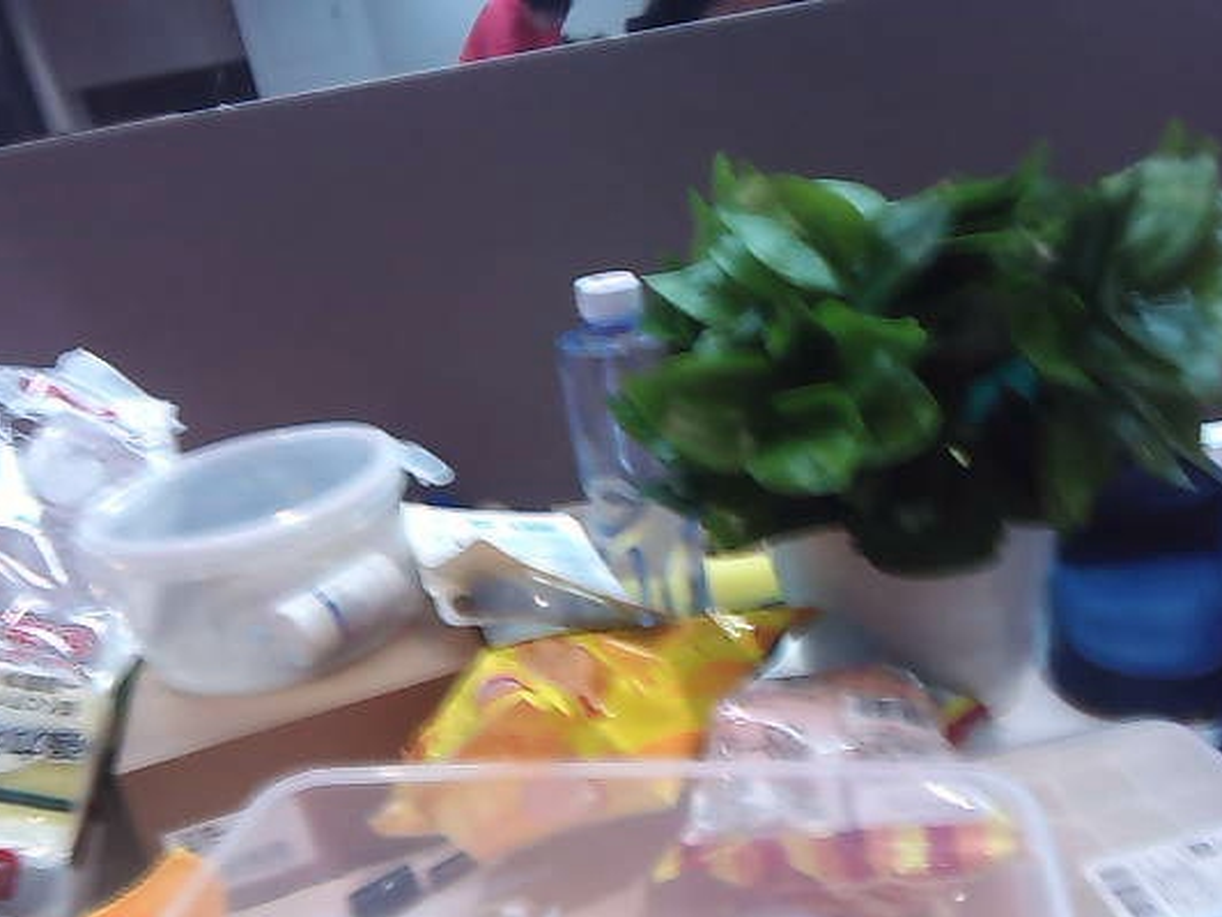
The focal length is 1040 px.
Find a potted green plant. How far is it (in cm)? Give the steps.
Pixel: (952, 380)
Opposite edges: (641, 441), (1210, 407)
Span in the image = √((1210 - 641)² + (441 - 407)²) = 570 px
True span ≈ 22.4 cm
Distance = focal length · true span / span in the image = 1040 · 22.4 / 570 = 40.9 cm
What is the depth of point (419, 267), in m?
0.65
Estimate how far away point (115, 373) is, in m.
0.64
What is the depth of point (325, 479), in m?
0.57
